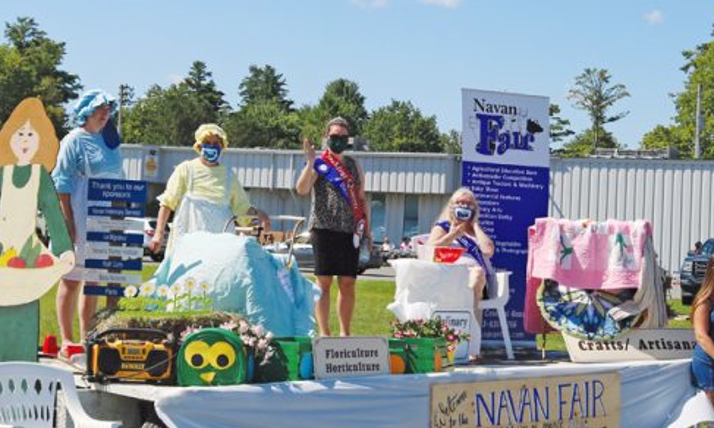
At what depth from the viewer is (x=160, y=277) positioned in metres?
7.25

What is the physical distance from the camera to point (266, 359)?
5.92 meters

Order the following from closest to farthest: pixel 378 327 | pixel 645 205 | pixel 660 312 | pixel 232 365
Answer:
pixel 232 365
pixel 660 312
pixel 378 327
pixel 645 205

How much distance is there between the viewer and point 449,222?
903 cm

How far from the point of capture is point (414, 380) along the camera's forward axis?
20.9 feet

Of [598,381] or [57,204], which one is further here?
[598,381]

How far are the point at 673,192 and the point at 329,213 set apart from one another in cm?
2858

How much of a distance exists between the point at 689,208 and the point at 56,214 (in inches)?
1208

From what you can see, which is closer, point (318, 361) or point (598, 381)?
point (318, 361)

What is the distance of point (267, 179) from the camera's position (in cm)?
4220

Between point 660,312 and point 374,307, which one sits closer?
point 660,312

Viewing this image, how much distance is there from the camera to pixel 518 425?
6.93 meters

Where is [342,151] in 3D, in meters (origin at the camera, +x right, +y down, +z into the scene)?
(-0.10, -0.43, 7.89)

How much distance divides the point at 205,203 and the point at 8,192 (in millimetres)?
1951

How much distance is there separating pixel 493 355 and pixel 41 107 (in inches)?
169

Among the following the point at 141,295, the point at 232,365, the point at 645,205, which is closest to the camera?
the point at 232,365

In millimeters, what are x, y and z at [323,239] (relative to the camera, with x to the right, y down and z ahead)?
(-230, 175, 7769)

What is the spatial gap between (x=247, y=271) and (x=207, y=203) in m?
0.98

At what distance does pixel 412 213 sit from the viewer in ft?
141

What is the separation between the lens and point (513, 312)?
33.9 ft

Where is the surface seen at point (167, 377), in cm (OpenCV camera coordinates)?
(-95, 82, 575)

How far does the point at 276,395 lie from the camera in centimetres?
576

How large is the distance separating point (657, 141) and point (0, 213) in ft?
214
